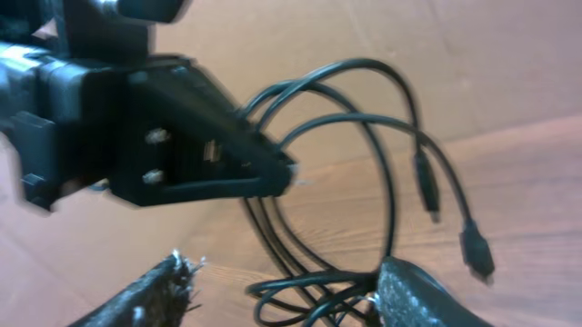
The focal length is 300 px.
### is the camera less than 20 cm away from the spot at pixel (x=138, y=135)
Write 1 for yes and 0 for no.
1

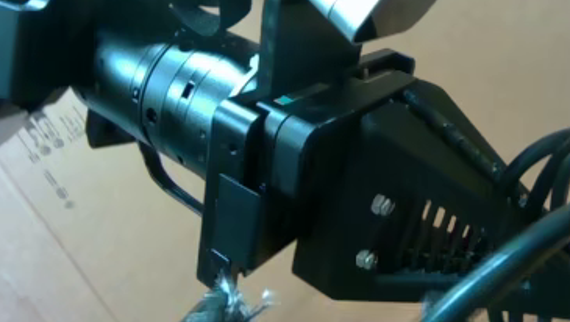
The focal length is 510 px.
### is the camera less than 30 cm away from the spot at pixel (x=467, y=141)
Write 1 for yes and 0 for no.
1

